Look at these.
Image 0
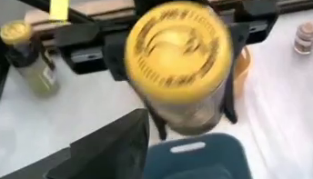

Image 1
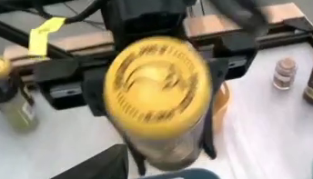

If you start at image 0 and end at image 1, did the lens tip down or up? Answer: up
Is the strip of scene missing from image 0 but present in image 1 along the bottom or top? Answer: top
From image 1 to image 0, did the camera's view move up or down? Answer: down
